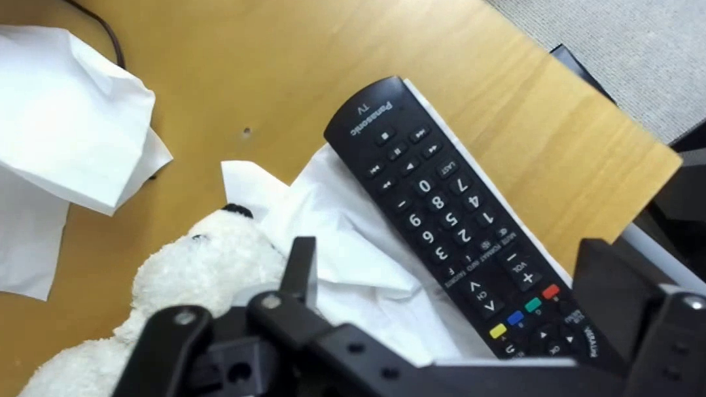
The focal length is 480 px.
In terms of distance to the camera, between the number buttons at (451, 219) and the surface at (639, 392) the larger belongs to the number buttons at (451, 219).
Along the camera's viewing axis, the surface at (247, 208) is 258 mm out.
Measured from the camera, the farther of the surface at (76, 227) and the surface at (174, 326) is the surface at (76, 227).
